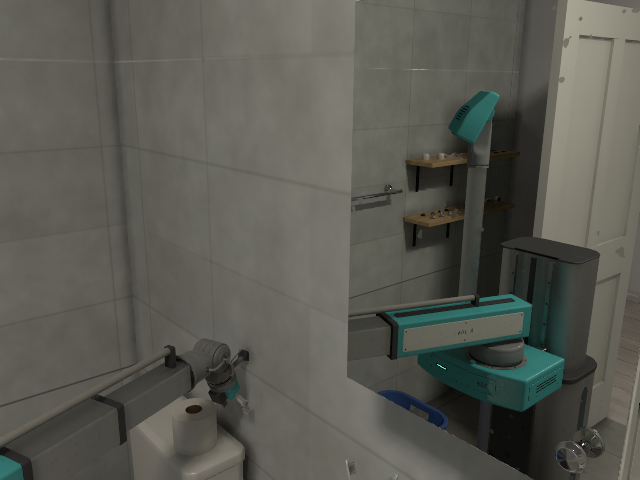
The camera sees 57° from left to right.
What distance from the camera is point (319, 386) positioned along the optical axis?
49.60 inches

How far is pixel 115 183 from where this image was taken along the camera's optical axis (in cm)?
186.8

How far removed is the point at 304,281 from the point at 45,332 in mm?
1015

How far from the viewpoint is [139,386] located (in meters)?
1.157

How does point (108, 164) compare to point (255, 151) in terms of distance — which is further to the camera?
point (108, 164)

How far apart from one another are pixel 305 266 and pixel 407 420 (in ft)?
1.196

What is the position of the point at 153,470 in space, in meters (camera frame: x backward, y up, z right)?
(-1.586, -0.615, -0.444)

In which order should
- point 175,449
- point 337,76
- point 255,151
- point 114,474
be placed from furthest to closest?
point 114,474 → point 175,449 → point 255,151 → point 337,76

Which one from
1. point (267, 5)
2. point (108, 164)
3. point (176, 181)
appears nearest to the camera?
point (267, 5)

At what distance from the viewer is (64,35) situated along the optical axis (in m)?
1.683

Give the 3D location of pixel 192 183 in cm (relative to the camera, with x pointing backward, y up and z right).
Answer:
(-153.9, 14.6, -33.0)

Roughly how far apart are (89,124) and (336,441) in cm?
118.2

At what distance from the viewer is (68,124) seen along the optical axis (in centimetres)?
174.0

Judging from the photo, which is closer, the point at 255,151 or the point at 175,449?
the point at 255,151

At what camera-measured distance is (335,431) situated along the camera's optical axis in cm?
124.3

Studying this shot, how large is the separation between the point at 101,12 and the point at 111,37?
0.072 meters

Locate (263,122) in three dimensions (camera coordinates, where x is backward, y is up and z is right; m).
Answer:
(-1.257, 0.249, -0.119)

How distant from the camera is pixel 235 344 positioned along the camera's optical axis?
150.6 cm

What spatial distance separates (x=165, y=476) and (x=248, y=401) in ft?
0.965

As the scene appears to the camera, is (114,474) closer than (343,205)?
No

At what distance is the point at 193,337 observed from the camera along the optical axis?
168.3 cm

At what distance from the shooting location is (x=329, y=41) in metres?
1.064

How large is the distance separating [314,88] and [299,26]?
0.121m
